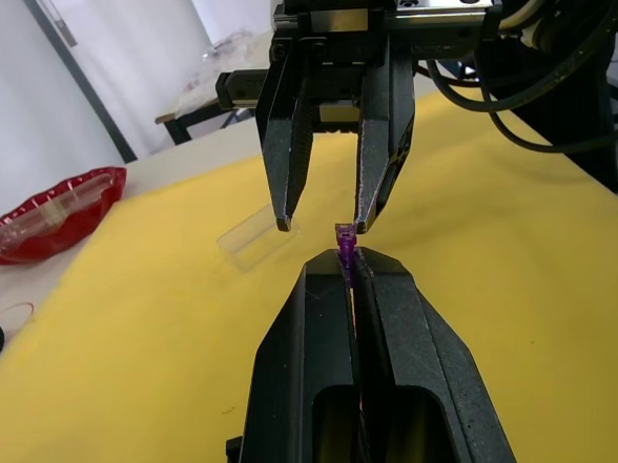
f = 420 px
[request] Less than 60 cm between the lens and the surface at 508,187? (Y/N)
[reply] Y.
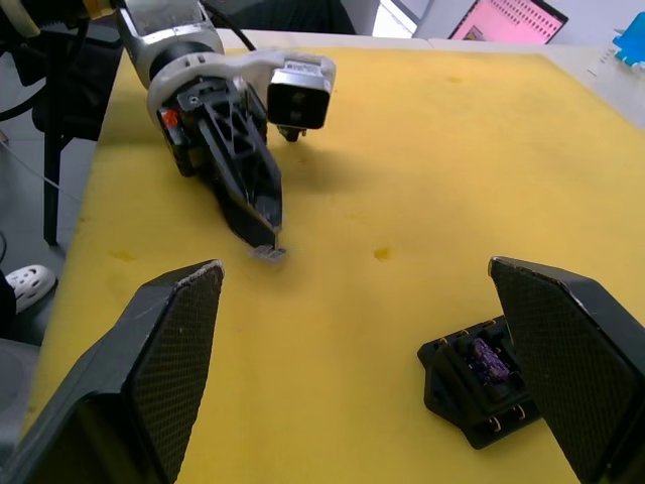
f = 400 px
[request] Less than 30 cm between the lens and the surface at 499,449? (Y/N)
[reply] Y.
